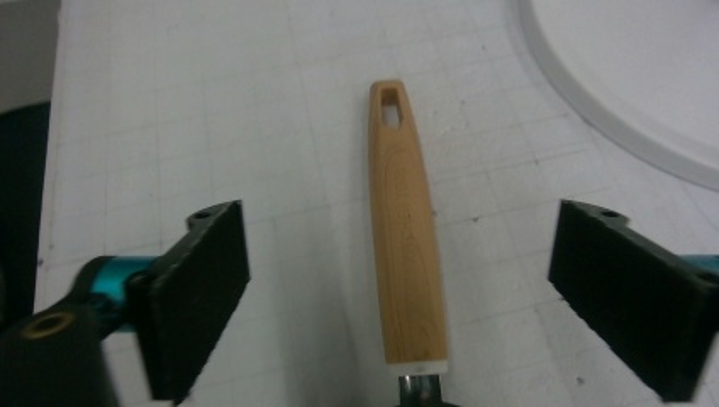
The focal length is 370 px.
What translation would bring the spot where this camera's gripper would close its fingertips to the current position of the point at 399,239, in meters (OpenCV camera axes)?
(0.006, 0.007, 0.020)

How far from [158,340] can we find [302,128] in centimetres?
12.5

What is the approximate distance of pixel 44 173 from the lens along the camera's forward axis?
6.56 inches

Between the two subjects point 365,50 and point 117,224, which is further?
point 365,50

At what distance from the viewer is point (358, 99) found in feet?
0.58

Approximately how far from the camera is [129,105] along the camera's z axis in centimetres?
17.8

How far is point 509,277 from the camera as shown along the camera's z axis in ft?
0.48

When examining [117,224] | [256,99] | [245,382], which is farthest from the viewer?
[256,99]

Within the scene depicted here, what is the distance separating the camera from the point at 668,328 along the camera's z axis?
0.06 metres

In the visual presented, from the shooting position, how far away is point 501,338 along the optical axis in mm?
137

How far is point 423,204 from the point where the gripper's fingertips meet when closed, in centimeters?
3.0

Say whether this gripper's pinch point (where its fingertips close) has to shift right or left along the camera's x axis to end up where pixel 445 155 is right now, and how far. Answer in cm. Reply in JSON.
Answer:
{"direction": "right", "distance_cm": 2.9}

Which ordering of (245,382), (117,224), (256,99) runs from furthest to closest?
(256,99) > (117,224) > (245,382)

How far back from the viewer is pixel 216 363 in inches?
5.35

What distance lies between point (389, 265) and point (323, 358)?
0.04 meters

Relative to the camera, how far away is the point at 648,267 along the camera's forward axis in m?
0.07

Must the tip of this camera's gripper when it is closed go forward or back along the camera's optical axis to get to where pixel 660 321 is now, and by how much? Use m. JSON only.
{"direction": "back", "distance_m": 0.047}

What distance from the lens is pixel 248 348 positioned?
13.8 centimetres

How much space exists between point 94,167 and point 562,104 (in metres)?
0.22

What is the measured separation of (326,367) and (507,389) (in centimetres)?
6.6

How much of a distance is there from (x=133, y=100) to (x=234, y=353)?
0.13 meters

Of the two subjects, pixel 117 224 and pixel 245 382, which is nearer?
pixel 245 382

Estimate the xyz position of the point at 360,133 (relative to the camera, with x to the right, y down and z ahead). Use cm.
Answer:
(0.0, -3.2, 17.0)

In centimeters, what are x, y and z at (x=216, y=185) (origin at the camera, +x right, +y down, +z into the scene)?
(-6.3, -0.8, 16.2)

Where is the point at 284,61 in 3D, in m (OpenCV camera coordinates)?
(-0.038, -0.071, 0.185)

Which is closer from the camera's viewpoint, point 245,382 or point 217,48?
point 245,382
